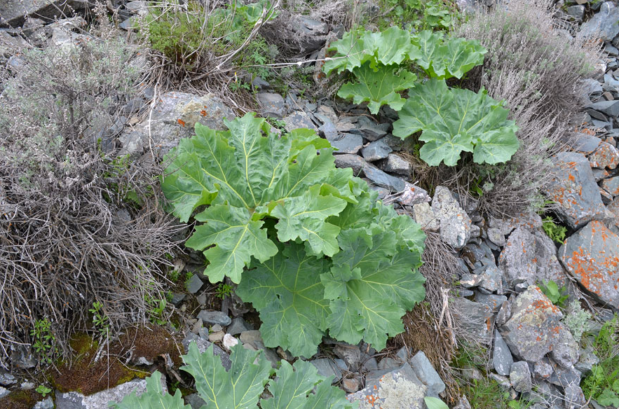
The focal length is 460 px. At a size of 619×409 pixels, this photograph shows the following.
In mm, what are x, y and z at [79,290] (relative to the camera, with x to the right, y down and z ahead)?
(-1249, 470, 2500)

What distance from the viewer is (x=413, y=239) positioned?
3.19 meters

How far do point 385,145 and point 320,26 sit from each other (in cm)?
151

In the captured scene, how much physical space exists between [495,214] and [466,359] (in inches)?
56.7

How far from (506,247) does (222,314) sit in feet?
8.56

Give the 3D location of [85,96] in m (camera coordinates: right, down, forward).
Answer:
(-1.38, -0.67, 2.83)

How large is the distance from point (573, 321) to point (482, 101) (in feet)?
6.82

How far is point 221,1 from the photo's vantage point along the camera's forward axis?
4489mm

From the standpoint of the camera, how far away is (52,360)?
7.78ft

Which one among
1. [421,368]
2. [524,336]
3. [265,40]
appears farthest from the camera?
[265,40]

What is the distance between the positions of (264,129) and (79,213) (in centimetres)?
140

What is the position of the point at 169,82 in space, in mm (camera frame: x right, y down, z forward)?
(-1129, -985, 3681)

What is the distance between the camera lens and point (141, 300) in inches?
102

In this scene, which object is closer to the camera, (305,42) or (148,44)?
(148,44)

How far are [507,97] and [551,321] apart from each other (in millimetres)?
2101

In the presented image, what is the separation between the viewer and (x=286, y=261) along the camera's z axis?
2965 mm

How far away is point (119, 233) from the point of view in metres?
2.64

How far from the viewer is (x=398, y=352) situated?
10.3 ft

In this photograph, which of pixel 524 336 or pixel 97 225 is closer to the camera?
pixel 97 225

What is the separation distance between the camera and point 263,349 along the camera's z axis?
2803mm

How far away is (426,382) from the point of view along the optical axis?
304cm

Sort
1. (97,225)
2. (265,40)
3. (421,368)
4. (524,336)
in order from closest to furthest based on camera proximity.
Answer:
1. (97,225)
2. (421,368)
3. (524,336)
4. (265,40)

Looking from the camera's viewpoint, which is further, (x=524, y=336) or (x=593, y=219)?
(x=593, y=219)
